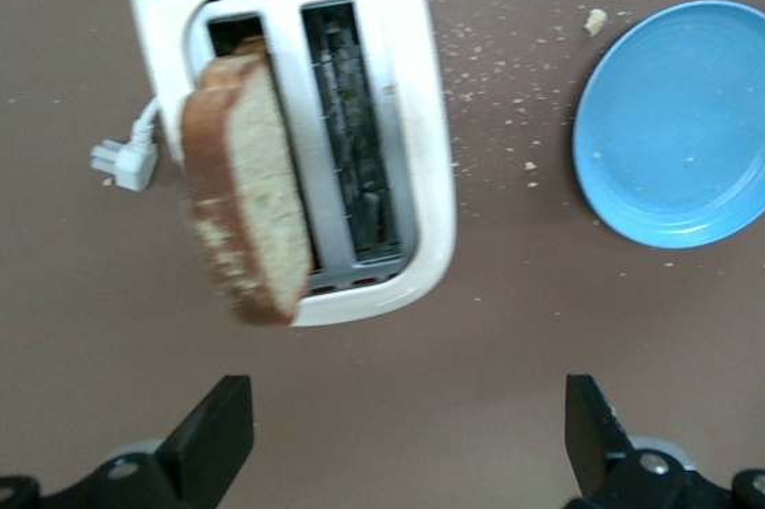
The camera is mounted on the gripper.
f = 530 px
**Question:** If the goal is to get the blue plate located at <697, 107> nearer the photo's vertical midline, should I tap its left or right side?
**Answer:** right

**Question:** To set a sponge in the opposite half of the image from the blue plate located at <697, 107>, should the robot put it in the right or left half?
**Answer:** left

